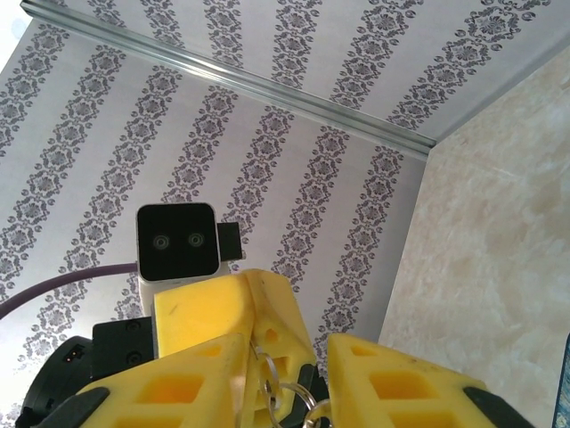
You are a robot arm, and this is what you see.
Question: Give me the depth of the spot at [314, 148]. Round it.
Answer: approx. 79cm

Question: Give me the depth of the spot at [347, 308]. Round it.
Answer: approx. 73cm

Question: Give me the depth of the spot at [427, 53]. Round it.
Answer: approx. 56cm

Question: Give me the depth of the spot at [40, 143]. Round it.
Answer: approx. 74cm

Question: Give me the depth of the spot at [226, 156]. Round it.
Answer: approx. 77cm

